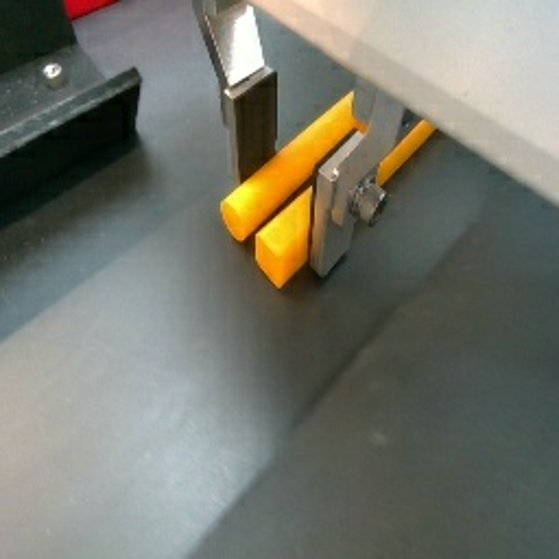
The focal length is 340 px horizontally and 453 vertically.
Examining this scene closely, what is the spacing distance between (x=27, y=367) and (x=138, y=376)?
0.136 ft

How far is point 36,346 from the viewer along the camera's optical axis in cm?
12.7

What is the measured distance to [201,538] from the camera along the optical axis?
101mm

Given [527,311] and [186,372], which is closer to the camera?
[527,311]

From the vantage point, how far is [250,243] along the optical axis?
15.0 centimetres

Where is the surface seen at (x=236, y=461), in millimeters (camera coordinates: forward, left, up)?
(110, 12, -45)

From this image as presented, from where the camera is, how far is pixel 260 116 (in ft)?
0.463

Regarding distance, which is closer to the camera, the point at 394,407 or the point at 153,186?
the point at 394,407

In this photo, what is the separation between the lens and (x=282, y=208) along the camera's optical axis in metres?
0.159

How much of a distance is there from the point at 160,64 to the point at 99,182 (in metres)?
0.081

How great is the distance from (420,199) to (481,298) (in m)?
0.064

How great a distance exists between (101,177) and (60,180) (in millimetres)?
20

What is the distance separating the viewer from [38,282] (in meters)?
0.139

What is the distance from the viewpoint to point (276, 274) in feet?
0.440

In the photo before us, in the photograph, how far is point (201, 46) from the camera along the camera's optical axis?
0.220m

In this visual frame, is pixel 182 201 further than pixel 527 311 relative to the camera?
Yes

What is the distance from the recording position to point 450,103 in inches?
2.52

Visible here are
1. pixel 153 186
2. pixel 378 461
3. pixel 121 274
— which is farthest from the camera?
pixel 153 186

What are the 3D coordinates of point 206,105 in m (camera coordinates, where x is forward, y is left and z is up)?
(0.192, 0.038, 0.074)

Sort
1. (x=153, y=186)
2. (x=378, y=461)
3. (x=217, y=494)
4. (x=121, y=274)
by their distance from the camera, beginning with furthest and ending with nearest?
1. (x=153, y=186)
2. (x=121, y=274)
3. (x=217, y=494)
4. (x=378, y=461)

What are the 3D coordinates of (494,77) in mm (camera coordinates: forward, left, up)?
(57, -38, 26)

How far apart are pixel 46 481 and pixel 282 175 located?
4.75 inches

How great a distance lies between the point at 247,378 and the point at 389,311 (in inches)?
2.35
